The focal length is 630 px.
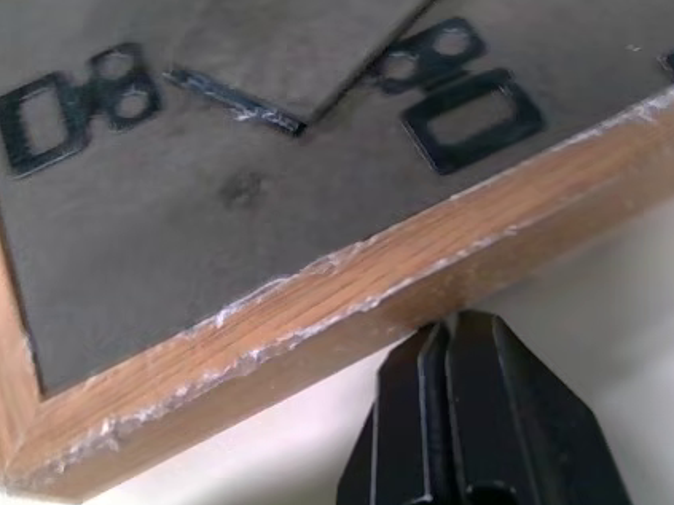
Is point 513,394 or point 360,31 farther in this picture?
point 360,31

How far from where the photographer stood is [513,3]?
0.366 ft

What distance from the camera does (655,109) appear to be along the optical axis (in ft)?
0.305

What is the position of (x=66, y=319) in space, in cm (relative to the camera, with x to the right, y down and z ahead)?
(-4.2, 1.0, 9.9)

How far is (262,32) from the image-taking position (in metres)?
0.122

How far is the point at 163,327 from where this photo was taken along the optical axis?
9.5 centimetres

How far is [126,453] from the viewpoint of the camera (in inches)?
3.66

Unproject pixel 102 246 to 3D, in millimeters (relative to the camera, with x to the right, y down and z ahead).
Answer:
(-38, -1, 105)

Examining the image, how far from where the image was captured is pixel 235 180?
0.349 feet

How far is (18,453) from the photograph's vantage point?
0.089 meters

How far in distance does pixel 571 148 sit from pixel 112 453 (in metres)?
0.081

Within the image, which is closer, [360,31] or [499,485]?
[499,485]

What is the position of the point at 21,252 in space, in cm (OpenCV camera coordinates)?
(-5.2, 0.0, 10.8)

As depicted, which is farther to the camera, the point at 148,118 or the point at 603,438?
the point at 148,118

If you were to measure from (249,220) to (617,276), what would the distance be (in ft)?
0.209

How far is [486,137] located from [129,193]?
0.060 m

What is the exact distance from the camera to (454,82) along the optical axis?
105 millimetres

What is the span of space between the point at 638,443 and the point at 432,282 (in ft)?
0.139

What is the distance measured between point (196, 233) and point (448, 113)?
45mm

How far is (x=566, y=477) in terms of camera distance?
2.33 inches

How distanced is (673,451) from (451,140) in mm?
60
